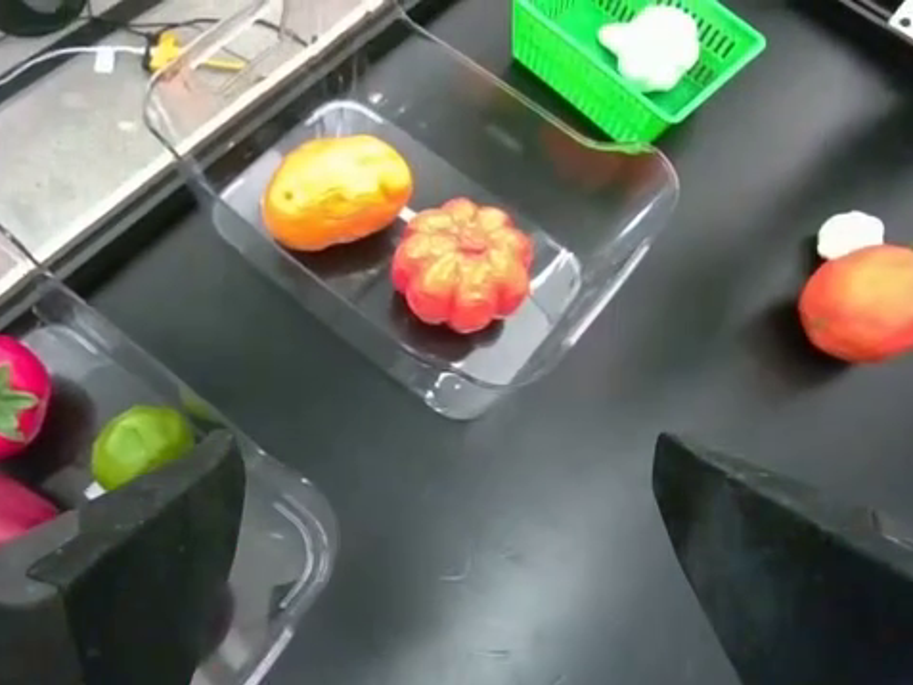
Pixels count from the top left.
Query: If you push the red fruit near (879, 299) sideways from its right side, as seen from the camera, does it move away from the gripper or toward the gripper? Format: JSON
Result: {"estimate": "toward the gripper"}
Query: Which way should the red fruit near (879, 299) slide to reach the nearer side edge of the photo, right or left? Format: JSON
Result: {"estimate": "right"}
